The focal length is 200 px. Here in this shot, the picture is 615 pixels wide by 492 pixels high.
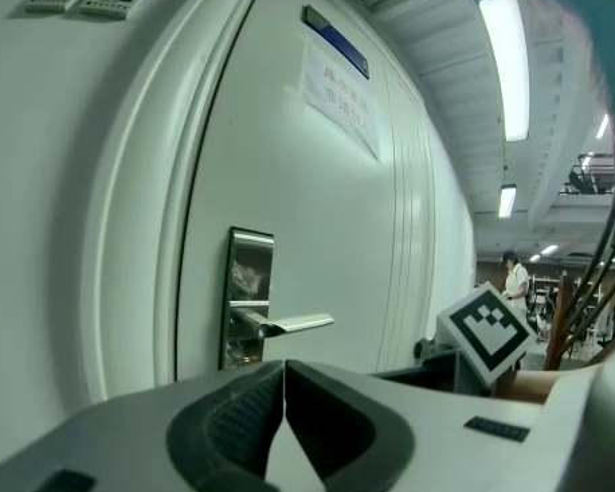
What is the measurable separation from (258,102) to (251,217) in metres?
0.199

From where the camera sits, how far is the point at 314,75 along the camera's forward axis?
0.398 meters

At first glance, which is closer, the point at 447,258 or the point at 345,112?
the point at 345,112

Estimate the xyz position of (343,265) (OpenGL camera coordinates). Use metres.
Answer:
(0.077, -0.041, -0.434)

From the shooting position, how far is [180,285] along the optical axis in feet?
0.706

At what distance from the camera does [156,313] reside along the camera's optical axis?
190mm

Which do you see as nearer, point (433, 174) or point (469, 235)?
point (433, 174)

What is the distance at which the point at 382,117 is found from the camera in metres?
0.613

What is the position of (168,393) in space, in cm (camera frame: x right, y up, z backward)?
(-5.2, -5.7, -5.5)

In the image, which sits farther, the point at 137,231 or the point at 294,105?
the point at 294,105

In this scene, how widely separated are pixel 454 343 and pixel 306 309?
0.263m

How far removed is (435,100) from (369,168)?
1674 millimetres

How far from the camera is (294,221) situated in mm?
344

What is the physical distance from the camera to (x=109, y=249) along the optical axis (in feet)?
0.484

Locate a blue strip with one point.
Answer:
(335, 41)

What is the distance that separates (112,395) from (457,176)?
2586 mm

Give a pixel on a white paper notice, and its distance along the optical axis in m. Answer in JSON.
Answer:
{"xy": [335, 97], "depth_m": 0.440}

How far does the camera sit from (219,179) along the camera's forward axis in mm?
255

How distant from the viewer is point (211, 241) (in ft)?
0.803
